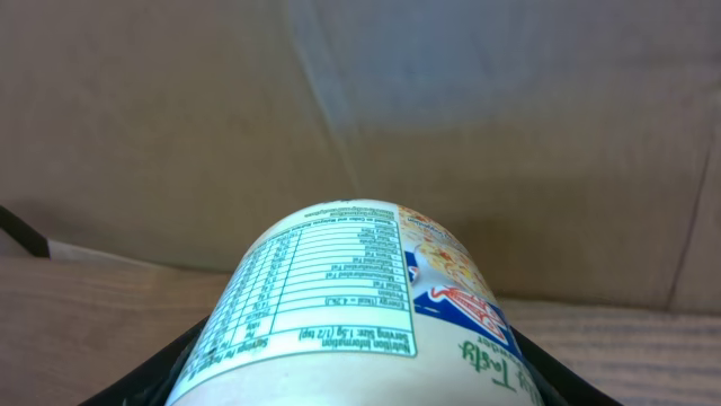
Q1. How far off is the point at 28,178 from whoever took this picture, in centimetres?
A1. 37.8 cm

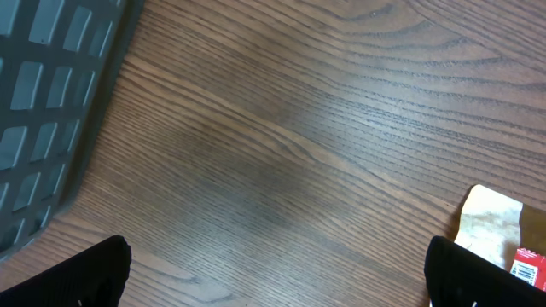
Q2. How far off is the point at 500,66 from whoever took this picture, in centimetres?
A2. 21.3 cm

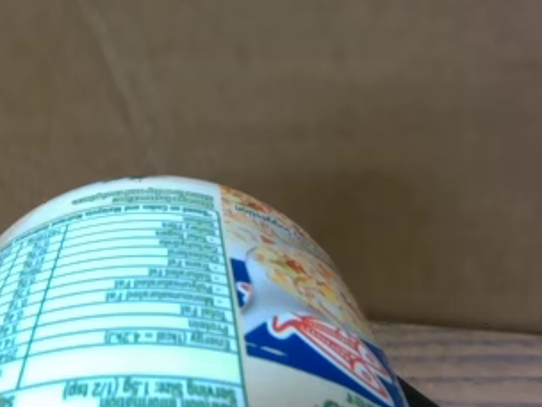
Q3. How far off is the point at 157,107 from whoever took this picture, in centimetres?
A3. 20.0 cm

